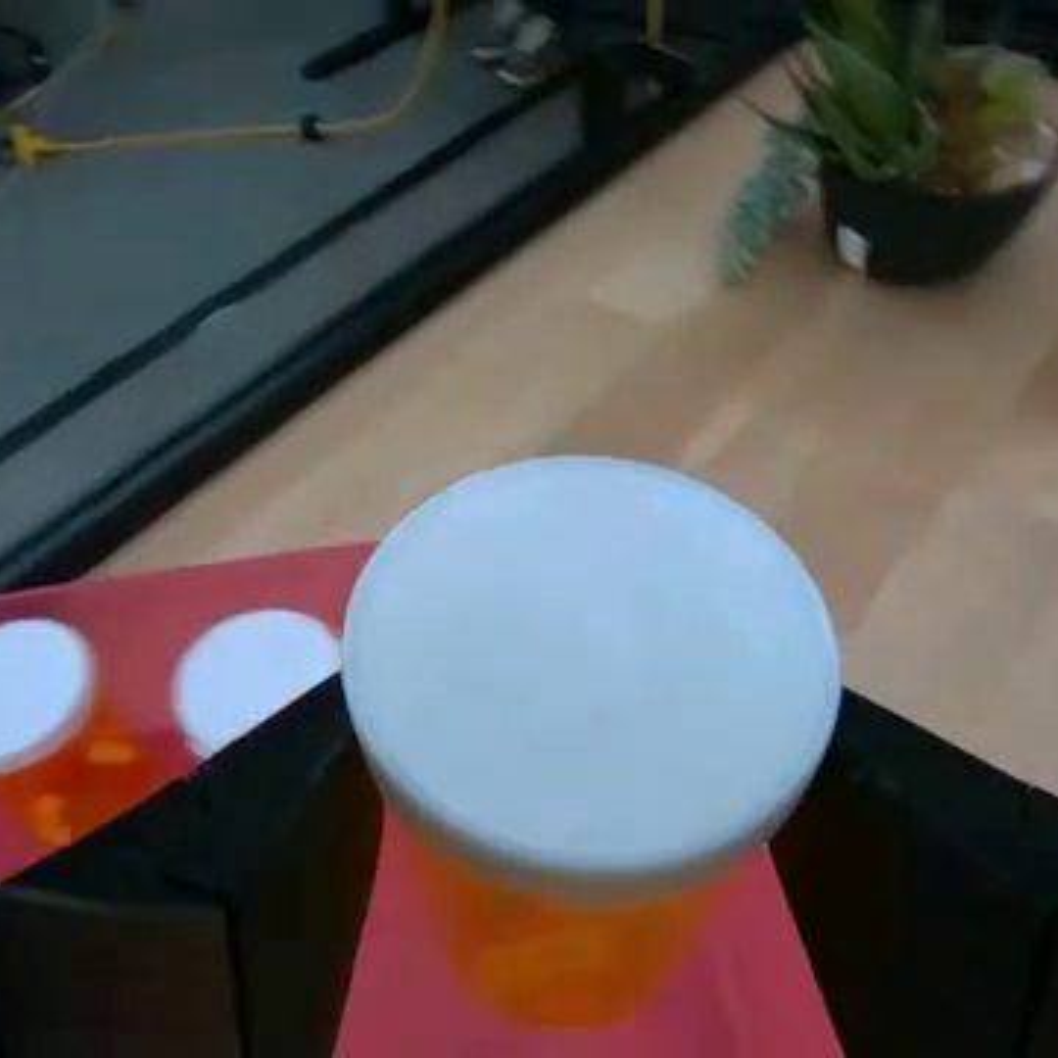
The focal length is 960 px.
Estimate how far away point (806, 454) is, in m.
0.38
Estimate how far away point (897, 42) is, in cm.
37.6
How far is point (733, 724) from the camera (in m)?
0.08
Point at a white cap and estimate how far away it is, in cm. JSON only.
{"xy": [595, 645], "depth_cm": 8.5}
